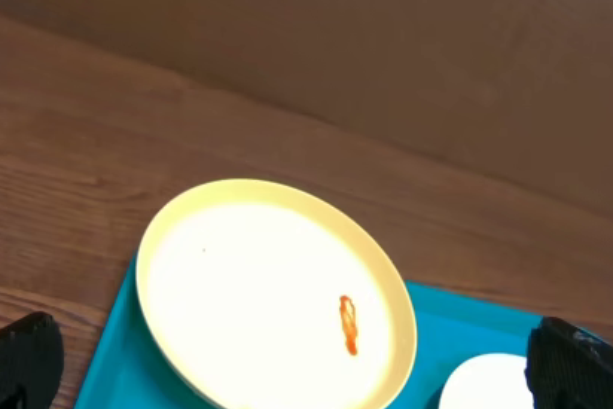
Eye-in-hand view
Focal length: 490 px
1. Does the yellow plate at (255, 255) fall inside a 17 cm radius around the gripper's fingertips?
no
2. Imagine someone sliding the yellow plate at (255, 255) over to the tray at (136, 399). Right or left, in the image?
left
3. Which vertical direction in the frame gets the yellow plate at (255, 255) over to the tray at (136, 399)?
down
